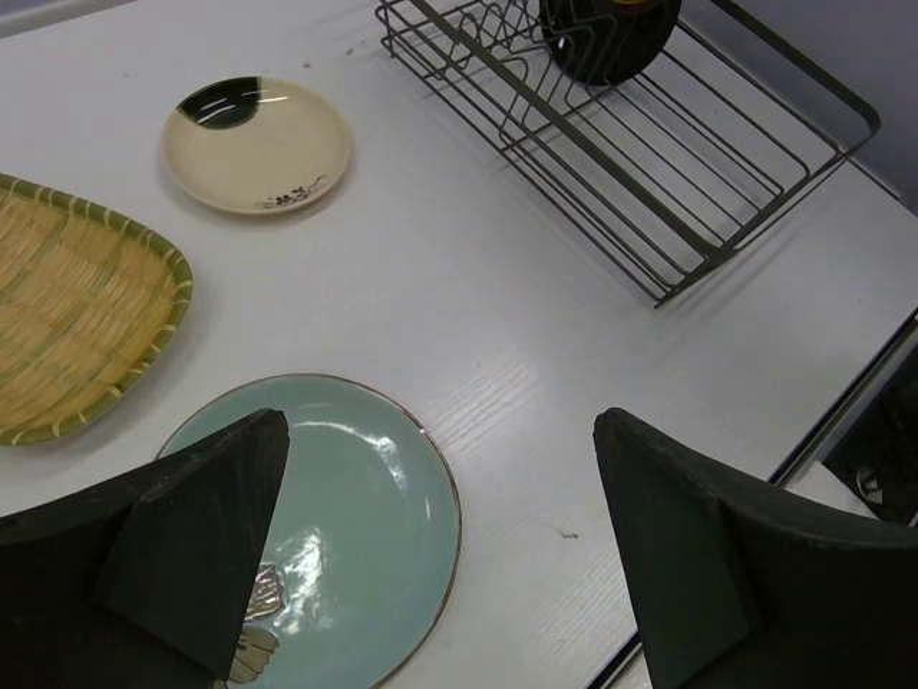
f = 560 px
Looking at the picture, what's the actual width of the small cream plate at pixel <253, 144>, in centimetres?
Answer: ~15.1 centimetres
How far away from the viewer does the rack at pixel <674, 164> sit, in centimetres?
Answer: ~56.0 centimetres
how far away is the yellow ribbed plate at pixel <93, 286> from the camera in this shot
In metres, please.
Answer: ~0.393 metres
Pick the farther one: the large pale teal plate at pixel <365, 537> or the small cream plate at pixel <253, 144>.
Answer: The small cream plate
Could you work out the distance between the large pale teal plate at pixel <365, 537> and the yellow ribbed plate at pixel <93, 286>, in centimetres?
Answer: ~26.0 centimetres
